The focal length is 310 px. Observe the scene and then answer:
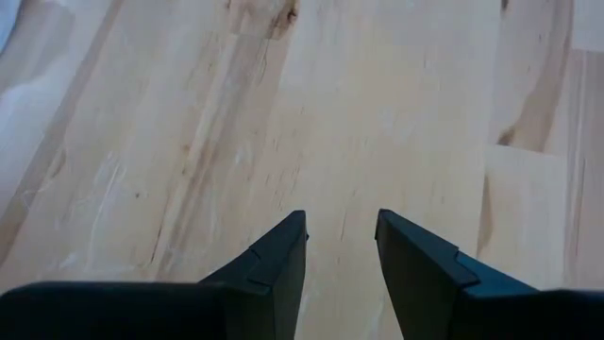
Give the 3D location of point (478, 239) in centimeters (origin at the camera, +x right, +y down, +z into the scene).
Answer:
(9.4, 3.6, 16.4)

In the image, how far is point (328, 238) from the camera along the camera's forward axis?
0.557 ft

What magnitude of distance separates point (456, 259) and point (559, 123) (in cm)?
16.6

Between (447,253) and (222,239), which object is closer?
(447,253)

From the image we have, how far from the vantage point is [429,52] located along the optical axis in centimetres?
19.4

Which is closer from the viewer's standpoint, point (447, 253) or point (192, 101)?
point (447, 253)

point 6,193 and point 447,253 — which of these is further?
point 6,193

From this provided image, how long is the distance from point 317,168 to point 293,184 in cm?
1.7

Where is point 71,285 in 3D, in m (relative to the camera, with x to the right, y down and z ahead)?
(-0.028, 0.014, 0.037)

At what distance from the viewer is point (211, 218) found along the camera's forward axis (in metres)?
0.177

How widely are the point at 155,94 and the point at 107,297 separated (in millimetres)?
192

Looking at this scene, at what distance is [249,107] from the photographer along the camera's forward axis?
19.3 centimetres

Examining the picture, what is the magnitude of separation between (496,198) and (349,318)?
0.104 m

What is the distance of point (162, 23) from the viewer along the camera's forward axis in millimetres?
214

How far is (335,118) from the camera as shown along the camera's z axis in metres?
0.187

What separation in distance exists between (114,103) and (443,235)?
8.64 inches

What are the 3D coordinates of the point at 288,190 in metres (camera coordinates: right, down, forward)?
(-0.009, 0.010, 0.178)

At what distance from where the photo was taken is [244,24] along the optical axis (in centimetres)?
20.9

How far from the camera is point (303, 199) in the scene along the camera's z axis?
0.578 ft

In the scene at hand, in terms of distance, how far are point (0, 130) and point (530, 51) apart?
34.7 centimetres

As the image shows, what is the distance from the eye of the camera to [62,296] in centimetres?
3.6
